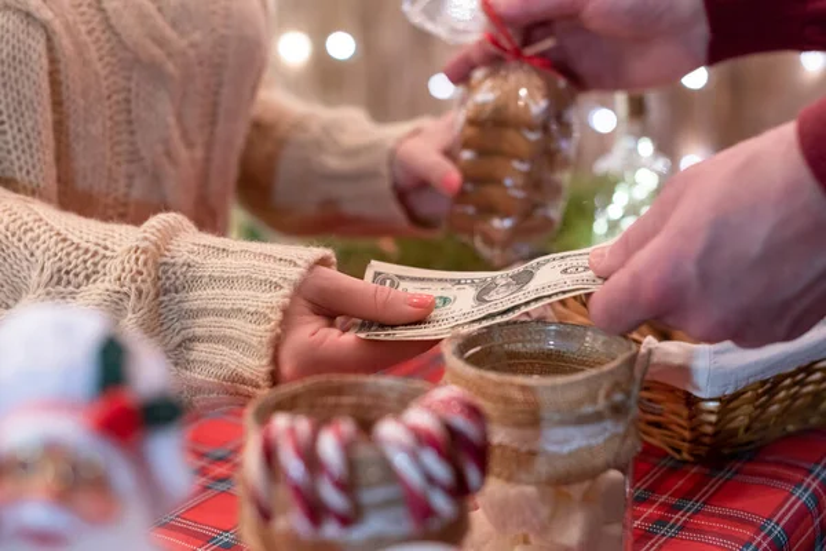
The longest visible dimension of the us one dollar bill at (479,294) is 5.9 inches.
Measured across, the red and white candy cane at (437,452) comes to 1.8 inches.
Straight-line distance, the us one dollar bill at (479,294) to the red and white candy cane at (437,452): 11.8 inches.
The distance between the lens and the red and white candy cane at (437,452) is 20.1 inches.
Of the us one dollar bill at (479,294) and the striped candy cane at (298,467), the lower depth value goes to the striped candy cane.
